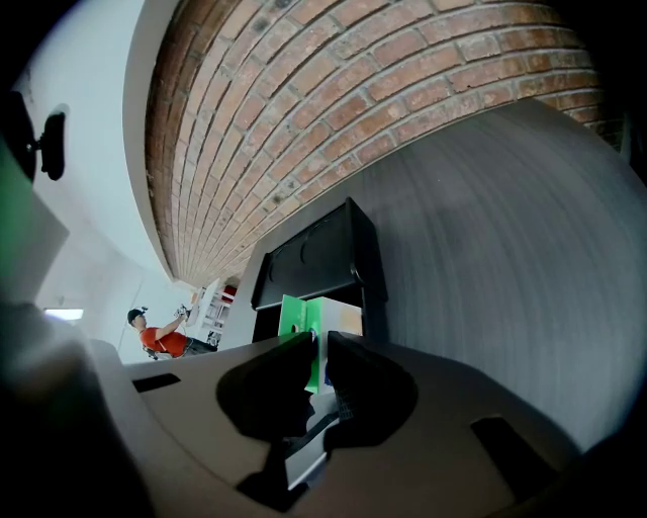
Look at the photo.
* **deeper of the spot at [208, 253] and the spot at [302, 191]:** The spot at [208, 253].
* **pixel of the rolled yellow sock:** Not in the image.
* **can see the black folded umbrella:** N.
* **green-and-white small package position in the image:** [299, 322]
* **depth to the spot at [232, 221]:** 702mm.
